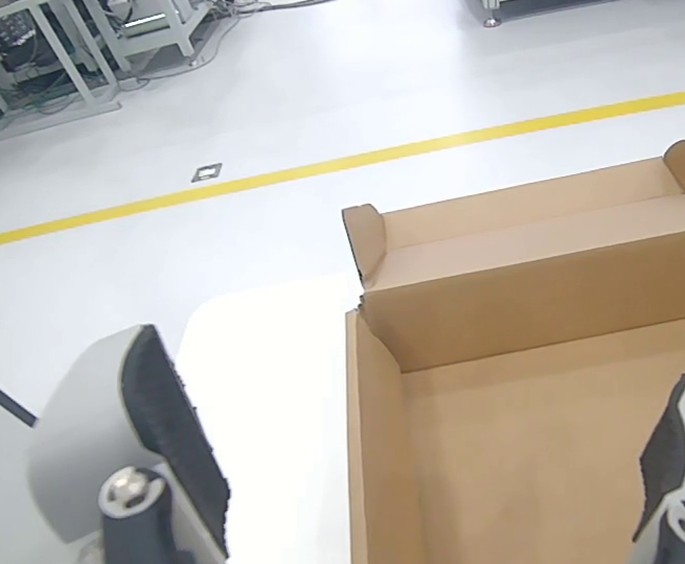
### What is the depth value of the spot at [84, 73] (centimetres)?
I'd estimate 365.6 cm.

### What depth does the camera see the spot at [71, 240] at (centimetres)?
The depth is 225.3 cm.

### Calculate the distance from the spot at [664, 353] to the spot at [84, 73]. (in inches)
I get 161.6 in.

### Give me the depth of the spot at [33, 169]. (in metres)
2.971 m or so.

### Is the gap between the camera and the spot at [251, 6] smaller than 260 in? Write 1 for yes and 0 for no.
1

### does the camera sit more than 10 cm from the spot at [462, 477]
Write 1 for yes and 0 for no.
1

